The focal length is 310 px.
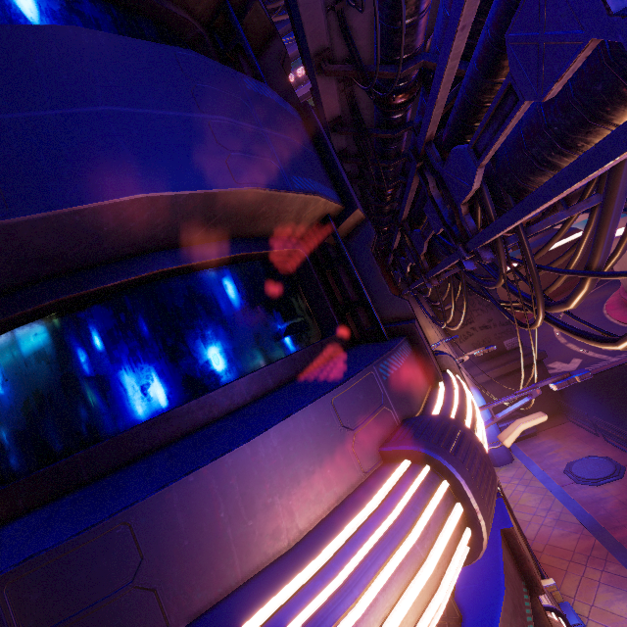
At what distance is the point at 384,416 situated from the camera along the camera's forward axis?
8.39ft

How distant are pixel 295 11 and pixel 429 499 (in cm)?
689

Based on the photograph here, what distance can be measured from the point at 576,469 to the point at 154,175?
19.7m

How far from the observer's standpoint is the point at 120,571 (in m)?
1.55

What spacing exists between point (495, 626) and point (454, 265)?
997 cm

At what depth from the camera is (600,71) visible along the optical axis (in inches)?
107

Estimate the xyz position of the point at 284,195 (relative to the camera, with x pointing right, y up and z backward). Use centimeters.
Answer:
(-26, 106, -282)

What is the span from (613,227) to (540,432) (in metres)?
19.4

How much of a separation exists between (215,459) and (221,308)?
137 centimetres

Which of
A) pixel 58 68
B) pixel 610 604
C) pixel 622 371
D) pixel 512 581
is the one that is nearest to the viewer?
pixel 58 68

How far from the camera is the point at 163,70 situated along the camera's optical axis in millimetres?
2398

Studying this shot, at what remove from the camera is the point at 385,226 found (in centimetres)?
1543

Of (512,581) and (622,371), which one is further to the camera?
(622,371)

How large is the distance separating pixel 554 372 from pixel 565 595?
20.5 metres

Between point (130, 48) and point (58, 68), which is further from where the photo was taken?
point (130, 48)

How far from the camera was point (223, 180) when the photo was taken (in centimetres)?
238

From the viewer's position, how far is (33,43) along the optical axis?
6.59 feet

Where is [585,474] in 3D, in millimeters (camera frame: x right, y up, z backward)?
(12012, -7121, -13852)

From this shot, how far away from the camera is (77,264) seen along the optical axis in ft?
7.23

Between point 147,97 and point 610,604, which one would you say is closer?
point 147,97

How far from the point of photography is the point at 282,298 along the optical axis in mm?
3297

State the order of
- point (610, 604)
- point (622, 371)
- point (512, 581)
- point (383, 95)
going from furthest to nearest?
point (622, 371) > point (610, 604) > point (383, 95) > point (512, 581)

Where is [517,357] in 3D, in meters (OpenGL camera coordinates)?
(13.11, -2.80, -20.12)
